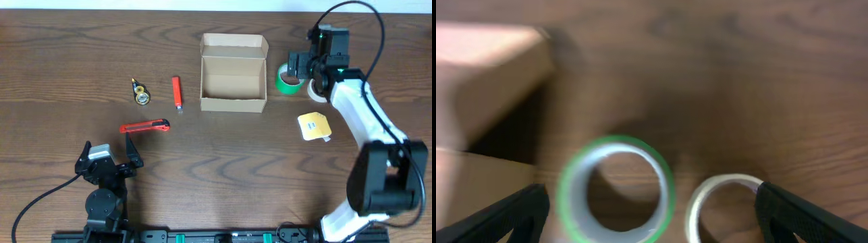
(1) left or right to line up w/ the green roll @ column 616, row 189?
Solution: left
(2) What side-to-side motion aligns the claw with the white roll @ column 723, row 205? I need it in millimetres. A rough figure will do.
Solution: right 70 millimetres
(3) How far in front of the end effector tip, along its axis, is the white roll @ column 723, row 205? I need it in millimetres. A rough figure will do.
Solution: around 86 millimetres
